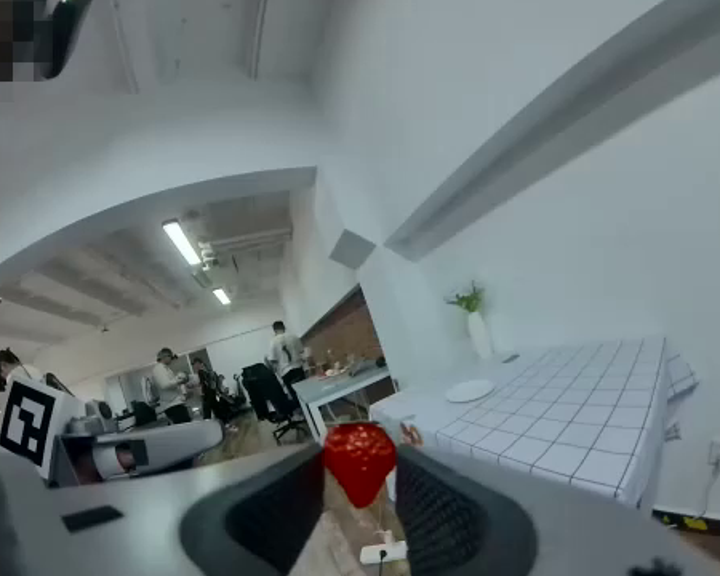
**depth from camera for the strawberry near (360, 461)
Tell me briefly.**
It's roughly 82 millimetres from the lens.

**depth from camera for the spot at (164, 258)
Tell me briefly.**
It's roughly 3560 millimetres from the lens.

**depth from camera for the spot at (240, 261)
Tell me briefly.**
It's roughly 4392 millimetres from the lens.

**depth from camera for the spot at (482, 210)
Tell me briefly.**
It's roughly 954 millimetres from the lens.

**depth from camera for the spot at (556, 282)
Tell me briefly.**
It's roughly 720 millimetres from the lens.

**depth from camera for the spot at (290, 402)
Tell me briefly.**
It's roughly 2836 millimetres from the lens.

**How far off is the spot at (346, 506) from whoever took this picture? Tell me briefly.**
Maybe 1185 millimetres.

